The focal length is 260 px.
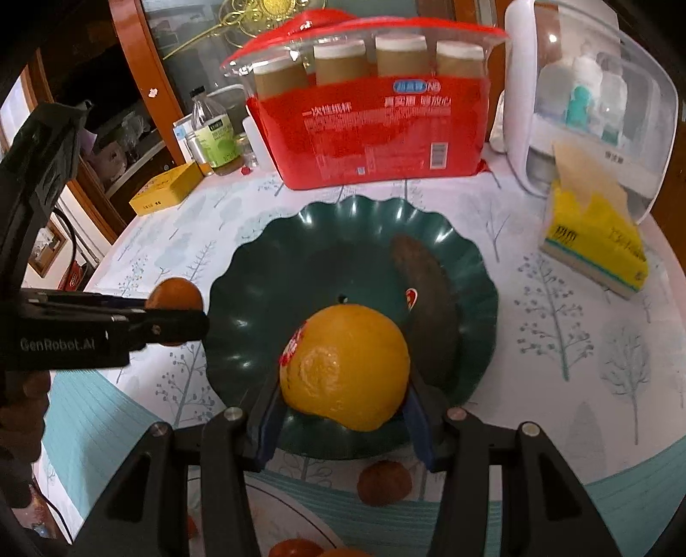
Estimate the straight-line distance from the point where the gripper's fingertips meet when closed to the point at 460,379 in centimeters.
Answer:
7.8

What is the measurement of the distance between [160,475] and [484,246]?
281mm

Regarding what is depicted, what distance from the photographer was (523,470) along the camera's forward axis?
47mm

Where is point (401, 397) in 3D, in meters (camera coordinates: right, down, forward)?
(0.021, 0.037, 0.088)

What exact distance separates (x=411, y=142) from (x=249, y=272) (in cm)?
23.2

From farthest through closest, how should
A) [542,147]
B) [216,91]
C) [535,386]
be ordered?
[216,91], [542,147], [535,386]

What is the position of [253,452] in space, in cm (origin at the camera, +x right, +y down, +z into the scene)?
(-2.6, 4.5, 6.2)

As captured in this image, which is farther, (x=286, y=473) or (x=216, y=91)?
(x=216, y=91)

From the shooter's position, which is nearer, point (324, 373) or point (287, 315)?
point (324, 373)

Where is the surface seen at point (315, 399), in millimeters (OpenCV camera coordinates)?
(-10, 36, 84)

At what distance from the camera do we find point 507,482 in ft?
0.176

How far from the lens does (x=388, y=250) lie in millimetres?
236

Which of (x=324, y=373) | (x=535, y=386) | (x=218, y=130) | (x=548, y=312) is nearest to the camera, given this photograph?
(x=324, y=373)

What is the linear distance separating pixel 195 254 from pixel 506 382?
371 millimetres

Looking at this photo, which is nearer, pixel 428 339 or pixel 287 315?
pixel 428 339

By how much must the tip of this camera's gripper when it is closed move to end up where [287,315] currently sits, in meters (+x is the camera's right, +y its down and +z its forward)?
(-0.049, -0.019, 0.090)

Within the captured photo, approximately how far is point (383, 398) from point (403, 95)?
27.8cm

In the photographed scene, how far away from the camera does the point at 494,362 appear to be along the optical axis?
0.549 feet

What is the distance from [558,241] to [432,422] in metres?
0.236

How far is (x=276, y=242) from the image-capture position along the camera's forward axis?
10.20 inches

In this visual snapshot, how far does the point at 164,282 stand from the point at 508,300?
259 mm

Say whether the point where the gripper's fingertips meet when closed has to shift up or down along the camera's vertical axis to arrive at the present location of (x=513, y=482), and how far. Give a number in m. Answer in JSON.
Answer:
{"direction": "down", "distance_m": 0.018}

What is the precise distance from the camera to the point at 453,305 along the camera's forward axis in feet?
0.544

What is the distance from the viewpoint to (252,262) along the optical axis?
0.248 m

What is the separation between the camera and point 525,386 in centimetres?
15.0

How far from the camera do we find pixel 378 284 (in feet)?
0.714

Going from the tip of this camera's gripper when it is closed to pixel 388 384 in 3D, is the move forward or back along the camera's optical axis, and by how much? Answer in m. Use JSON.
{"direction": "back", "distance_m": 0.045}
